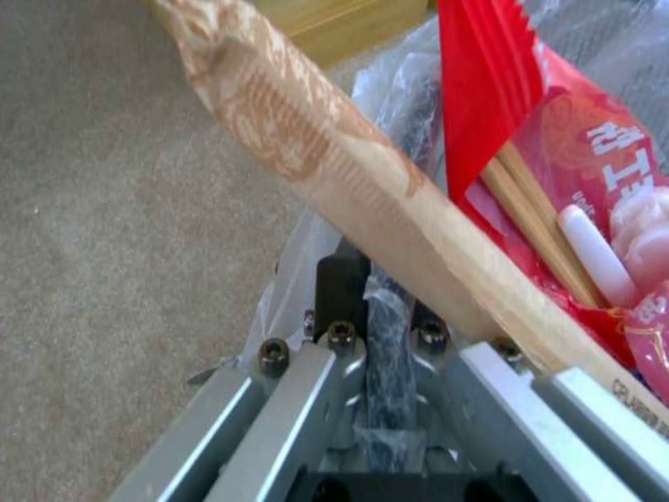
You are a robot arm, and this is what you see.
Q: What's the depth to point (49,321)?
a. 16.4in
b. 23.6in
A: a
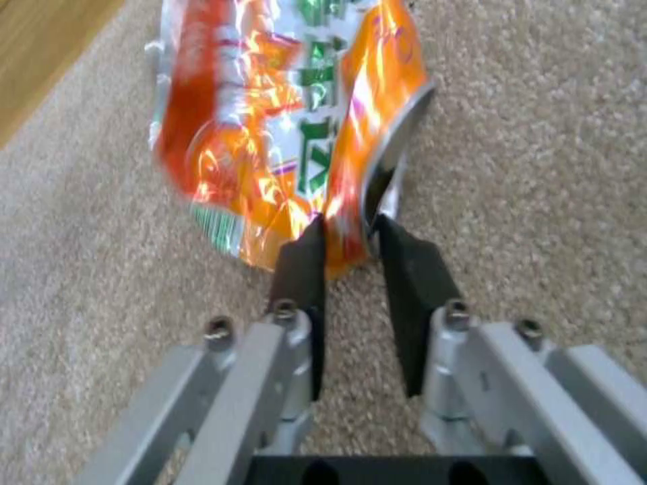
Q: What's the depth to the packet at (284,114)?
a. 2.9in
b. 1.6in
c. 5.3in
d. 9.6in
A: c
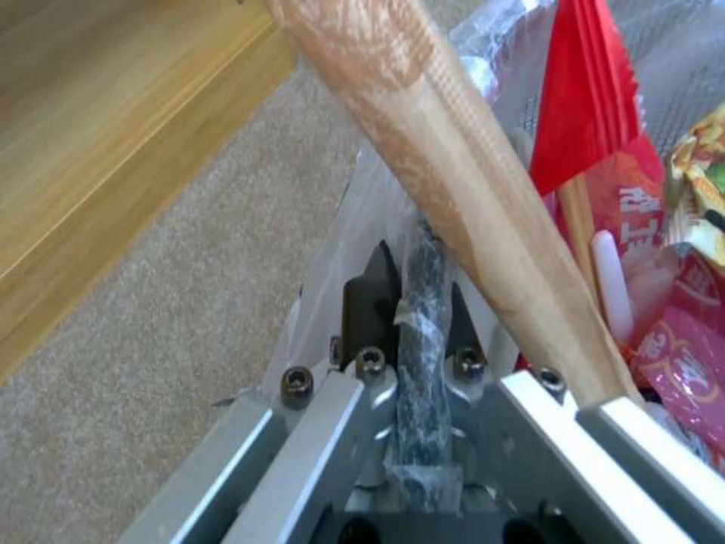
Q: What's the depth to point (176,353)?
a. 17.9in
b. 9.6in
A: a
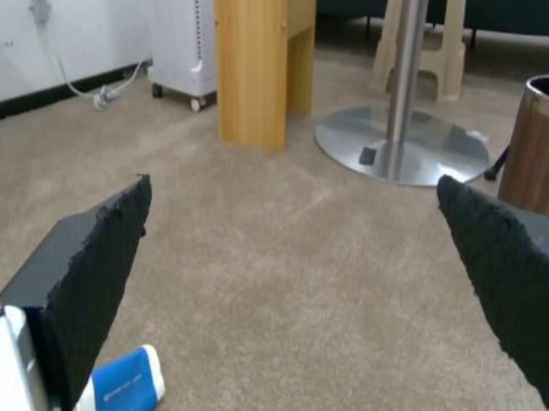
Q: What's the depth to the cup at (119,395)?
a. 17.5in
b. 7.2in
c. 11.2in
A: a
